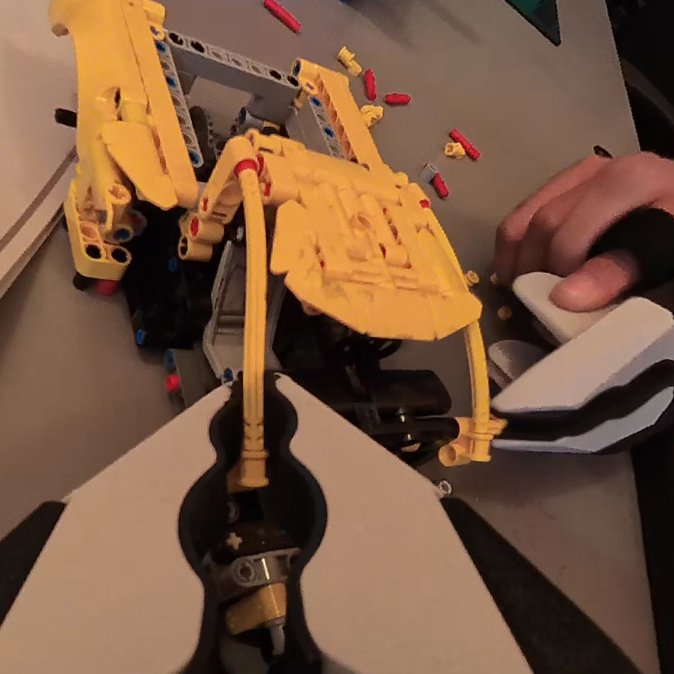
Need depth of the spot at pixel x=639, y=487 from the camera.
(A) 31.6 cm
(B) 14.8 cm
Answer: A
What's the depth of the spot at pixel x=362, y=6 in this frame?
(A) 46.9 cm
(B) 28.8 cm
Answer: A
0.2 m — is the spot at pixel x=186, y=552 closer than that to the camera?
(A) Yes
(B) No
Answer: A
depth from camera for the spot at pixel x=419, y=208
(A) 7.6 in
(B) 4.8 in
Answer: A
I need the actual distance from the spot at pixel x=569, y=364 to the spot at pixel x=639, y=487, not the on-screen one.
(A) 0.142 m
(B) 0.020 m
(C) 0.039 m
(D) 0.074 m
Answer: A
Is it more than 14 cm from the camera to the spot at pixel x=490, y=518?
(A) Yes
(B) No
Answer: A
